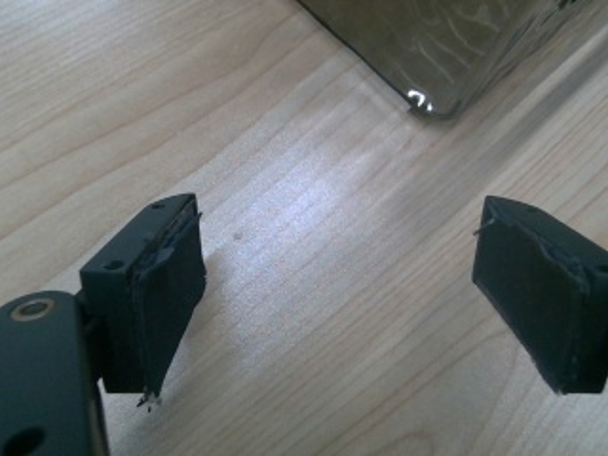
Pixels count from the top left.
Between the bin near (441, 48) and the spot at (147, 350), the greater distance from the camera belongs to the bin near (441, 48).
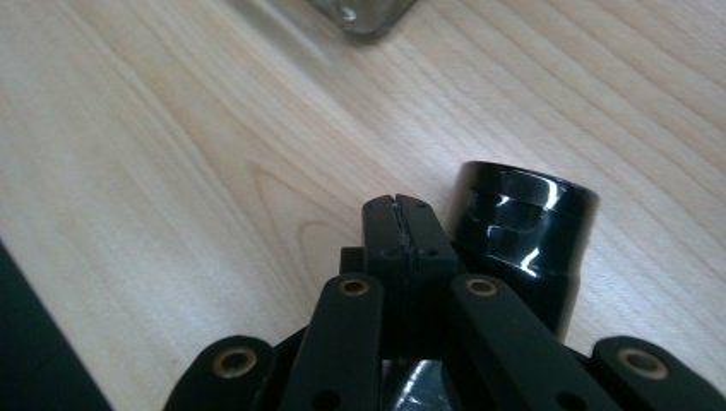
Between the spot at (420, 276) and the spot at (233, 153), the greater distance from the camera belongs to the spot at (233, 153).
